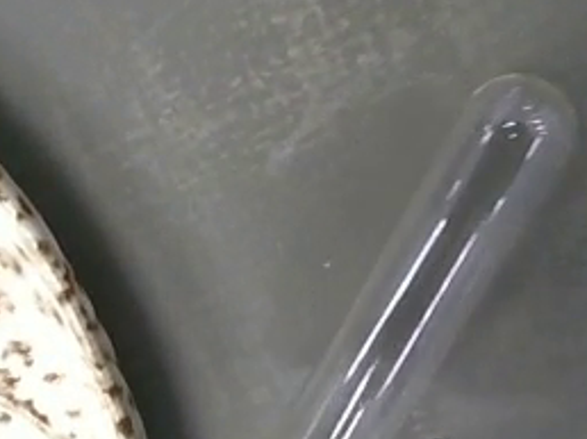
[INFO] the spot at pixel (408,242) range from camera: 15.6 centimetres
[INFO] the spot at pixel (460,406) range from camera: 16.2 centimetres
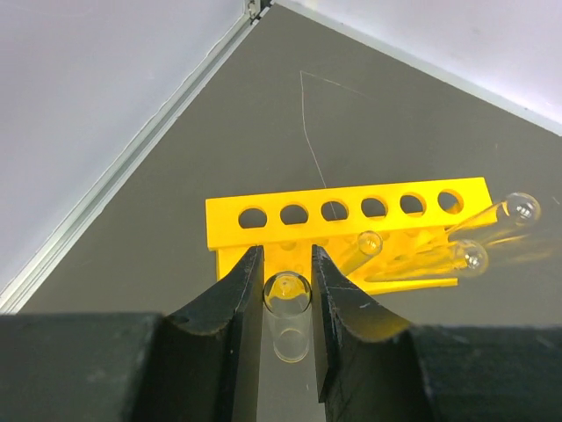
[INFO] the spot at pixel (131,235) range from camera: 34.0 centimetres
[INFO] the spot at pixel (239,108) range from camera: 40.3 centimetres
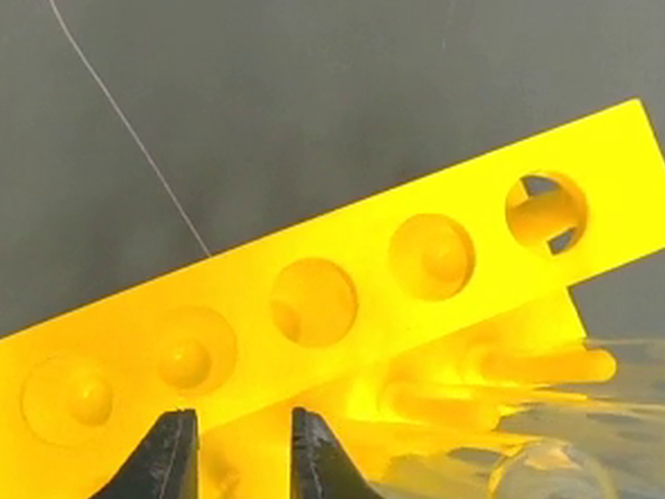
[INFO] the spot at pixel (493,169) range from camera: 22.9 centimetres
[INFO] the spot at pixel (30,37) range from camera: 30.4 centimetres
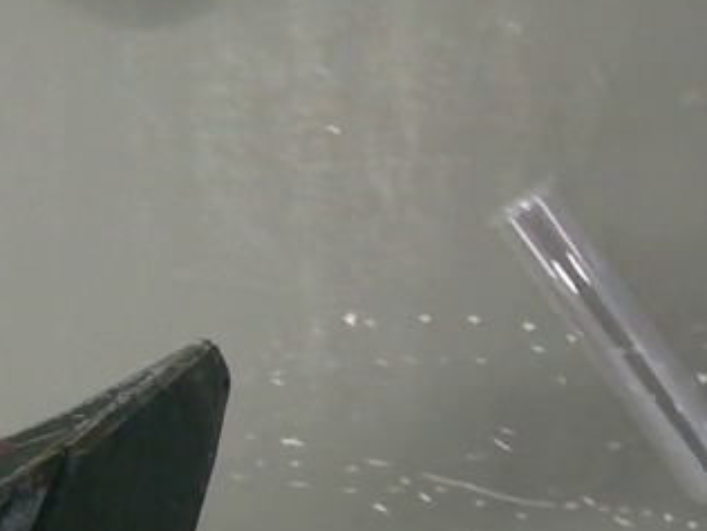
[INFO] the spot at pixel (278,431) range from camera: 26.9 centimetres
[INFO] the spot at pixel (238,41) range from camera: 26.2 centimetres
